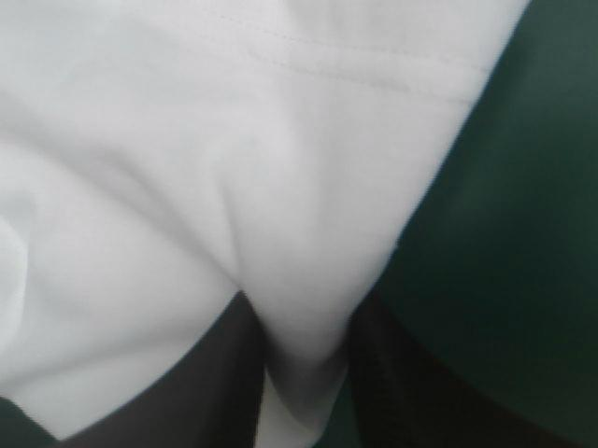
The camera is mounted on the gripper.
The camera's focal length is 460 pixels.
**How far does the camera sit from the T-shirt @ (234,159)? Tell me briefly.**
Looks like 12.9 cm.

**How far does the camera sit from the spot at (330,217)? Tell me briefly.**
Looks like 11.8 cm.

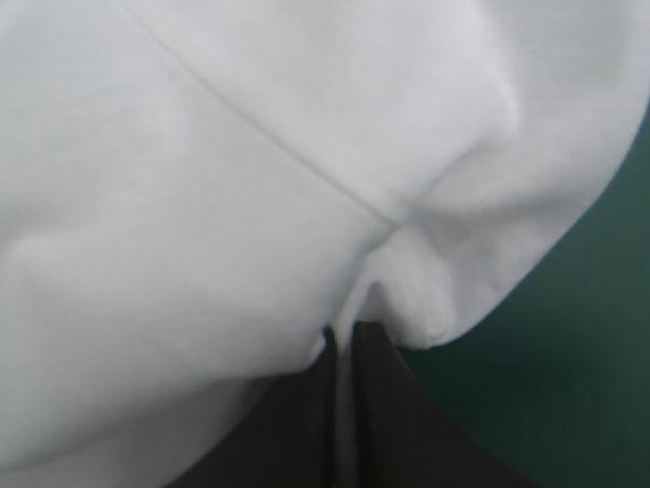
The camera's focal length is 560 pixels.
**How far does the camera sit from the spot at (631,0)? Tell me briefly.**
Looks like 11.4 cm.

**How far does the camera sit from the spot at (628,290)? Tell me briefly.**
Looks like 12.0 cm.

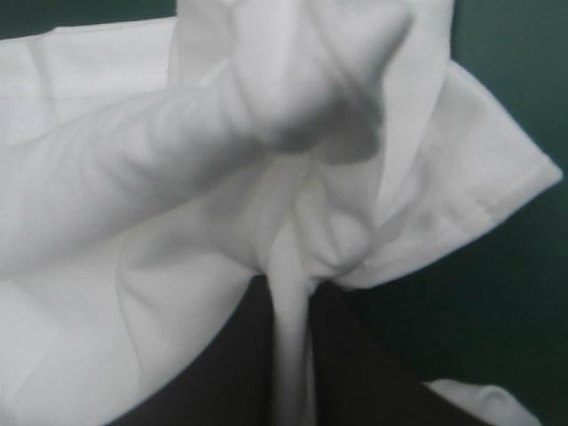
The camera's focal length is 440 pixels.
**How far does the camera sit from the T-shirt @ (134,177)? Tell me briefly.**
Looks like 13.2 cm.

**How far does the camera sit from the spot at (274,275)? Tell me briefly.**
Looks like 11.2 cm.

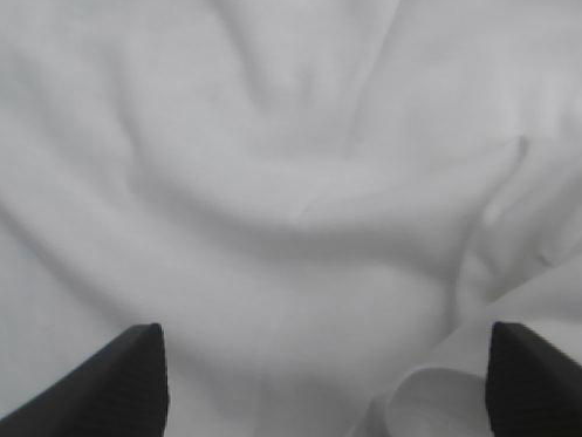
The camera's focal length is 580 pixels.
**How far does the camera sit from the spot at (333,398)? Tell me briefly.**
Looks like 19.6 cm.

**How far does the camera sit from the T-shirt @ (295,135)? Tell me briefly.**
Looks like 20.8 cm.

